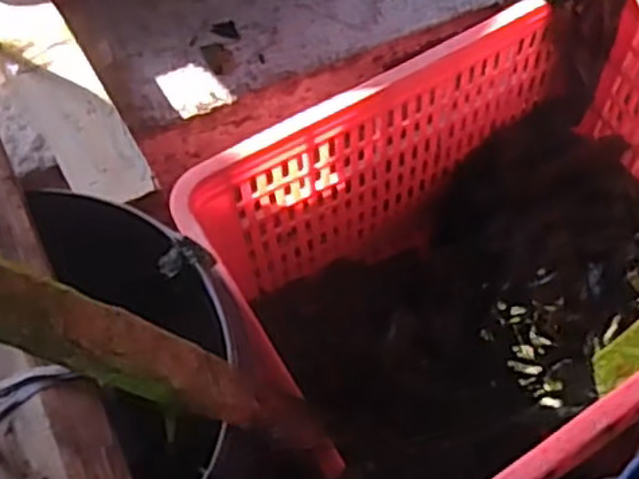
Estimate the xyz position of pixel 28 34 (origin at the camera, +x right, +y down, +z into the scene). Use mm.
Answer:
(-260, -185, 729)

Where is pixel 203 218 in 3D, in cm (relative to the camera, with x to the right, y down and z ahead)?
(-9.4, -1.8, 66.9)

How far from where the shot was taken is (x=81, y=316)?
41.7 centimetres

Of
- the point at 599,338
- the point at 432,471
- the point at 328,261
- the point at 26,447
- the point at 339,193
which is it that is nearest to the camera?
the point at 26,447

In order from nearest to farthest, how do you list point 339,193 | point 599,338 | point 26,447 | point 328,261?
point 26,447
point 599,338
point 339,193
point 328,261

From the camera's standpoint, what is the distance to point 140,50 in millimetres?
783

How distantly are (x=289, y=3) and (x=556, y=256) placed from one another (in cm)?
37.0

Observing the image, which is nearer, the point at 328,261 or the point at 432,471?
the point at 432,471

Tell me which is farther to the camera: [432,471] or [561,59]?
[561,59]

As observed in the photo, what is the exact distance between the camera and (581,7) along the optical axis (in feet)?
2.478

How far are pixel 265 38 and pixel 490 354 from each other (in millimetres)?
381

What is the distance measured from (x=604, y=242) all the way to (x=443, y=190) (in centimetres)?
18.0

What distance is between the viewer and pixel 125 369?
43.7cm

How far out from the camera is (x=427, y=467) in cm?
62.7

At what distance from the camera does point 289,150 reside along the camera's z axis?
69.2 cm

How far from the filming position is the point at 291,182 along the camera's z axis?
726 mm

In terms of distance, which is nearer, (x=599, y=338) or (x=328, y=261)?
(x=599, y=338)

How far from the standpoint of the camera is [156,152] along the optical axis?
2.543 feet

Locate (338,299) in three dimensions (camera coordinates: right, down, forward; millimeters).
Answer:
(21, 62, 850)

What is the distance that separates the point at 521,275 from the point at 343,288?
193 mm

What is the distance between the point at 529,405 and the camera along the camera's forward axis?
2.451ft

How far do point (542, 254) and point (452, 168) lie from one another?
142 millimetres

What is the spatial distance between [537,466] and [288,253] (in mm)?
362
